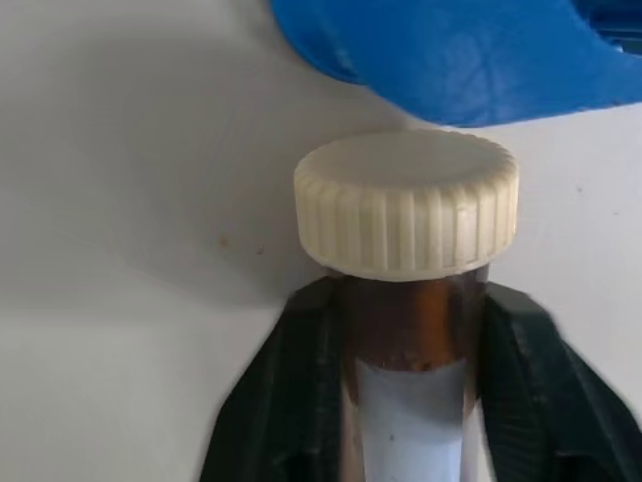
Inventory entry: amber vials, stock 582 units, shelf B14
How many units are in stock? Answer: 582 units
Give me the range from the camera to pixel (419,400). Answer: 3.3 inches
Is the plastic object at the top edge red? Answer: No, it is blue.
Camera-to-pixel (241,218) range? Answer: 4.0 inches
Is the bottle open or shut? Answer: The bottle is shut with a screw cap.
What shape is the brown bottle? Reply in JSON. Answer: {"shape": "cylinder"}
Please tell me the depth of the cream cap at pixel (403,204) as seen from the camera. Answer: 2.7 inches
